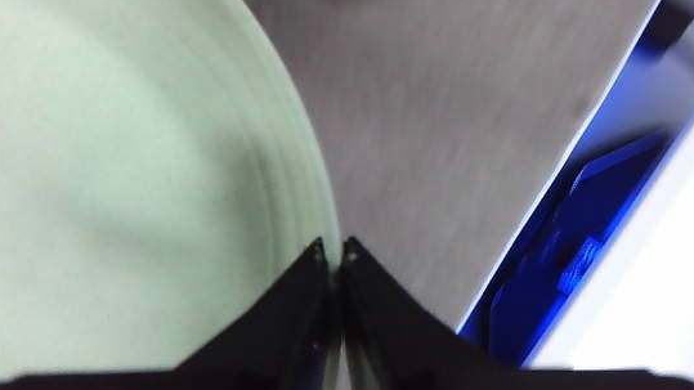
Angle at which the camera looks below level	77 deg
